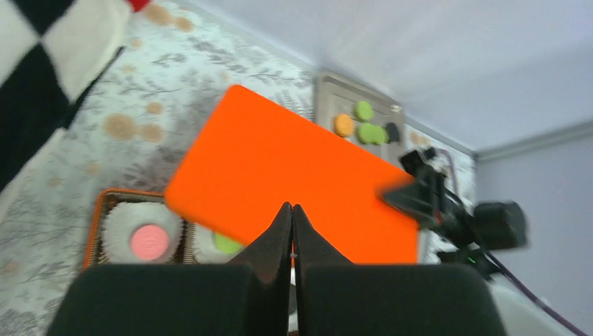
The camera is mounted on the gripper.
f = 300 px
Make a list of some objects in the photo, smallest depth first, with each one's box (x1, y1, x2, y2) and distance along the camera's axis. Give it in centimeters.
- black and white checkered cloth: [0, 0, 131, 191], 27.4 cm
- pink disc: [130, 224, 169, 260], 38.4 cm
- green disc: [214, 233, 243, 254], 43.1 cm
- orange disc: [334, 113, 355, 137], 62.0 cm
- gray tray: [315, 71, 431, 262], 64.7 cm
- green disc: [357, 122, 376, 144], 65.5 cm
- green disc: [355, 101, 374, 121], 66.8 cm
- green disc: [371, 125, 389, 145], 67.7 cm

